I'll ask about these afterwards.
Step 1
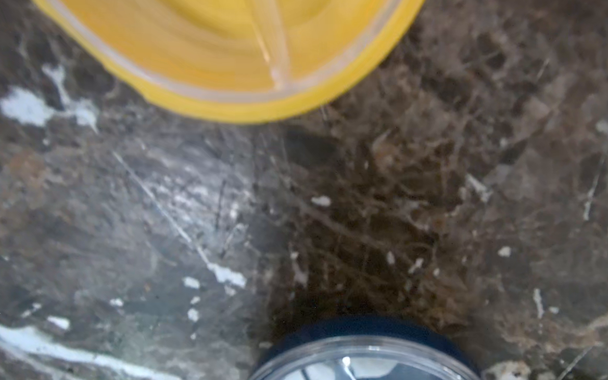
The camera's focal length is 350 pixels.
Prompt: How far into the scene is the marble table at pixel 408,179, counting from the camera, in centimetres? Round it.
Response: The camera sees the marble table at pixel 408,179 at a depth of 8 centimetres.

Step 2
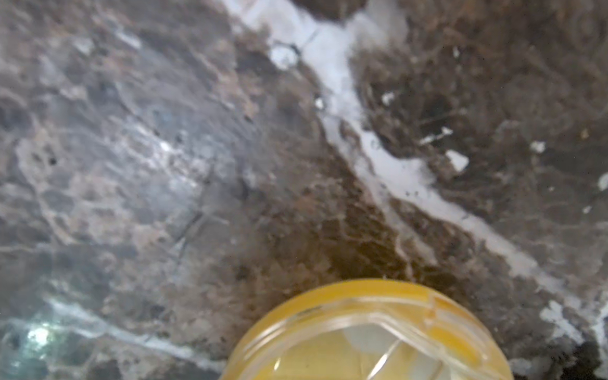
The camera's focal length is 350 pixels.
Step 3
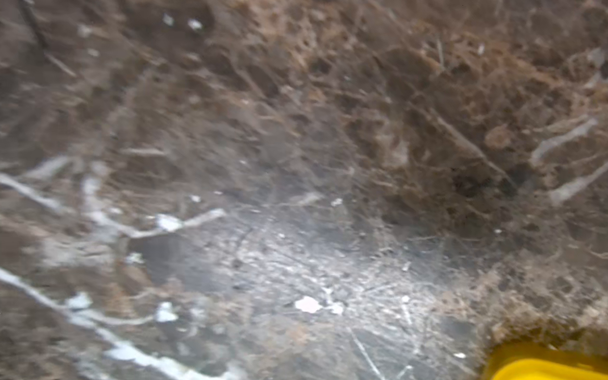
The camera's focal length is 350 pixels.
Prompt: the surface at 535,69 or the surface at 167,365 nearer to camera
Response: Comparing the surface at 535,69 and the surface at 167,365, the smaller distance from the camera belongs to the surface at 535,69.

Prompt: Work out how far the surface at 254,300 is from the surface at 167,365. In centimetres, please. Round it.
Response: Straight-line distance, the surface at 254,300 to the surface at 167,365: 6 centimetres.

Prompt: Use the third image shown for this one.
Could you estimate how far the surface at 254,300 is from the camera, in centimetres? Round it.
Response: From the lens, the surface at 254,300 is about 15 centimetres away.

